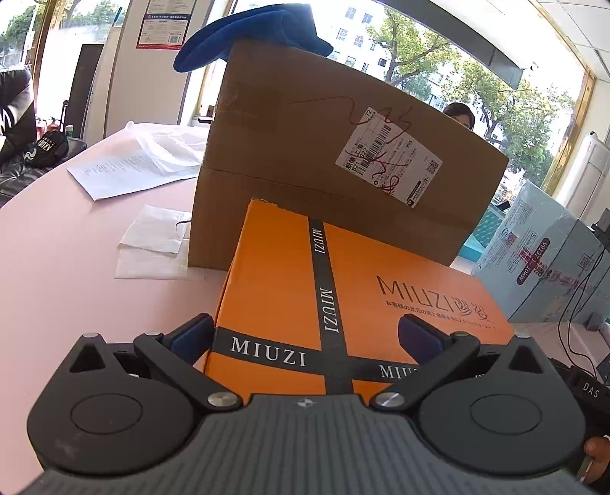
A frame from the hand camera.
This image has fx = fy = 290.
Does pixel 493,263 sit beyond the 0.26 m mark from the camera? yes
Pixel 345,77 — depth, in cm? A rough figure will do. 26 cm
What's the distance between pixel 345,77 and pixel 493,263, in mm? 559 mm
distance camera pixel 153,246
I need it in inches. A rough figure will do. 15 in
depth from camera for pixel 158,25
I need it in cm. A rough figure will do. 101 cm
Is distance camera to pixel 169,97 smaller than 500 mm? no
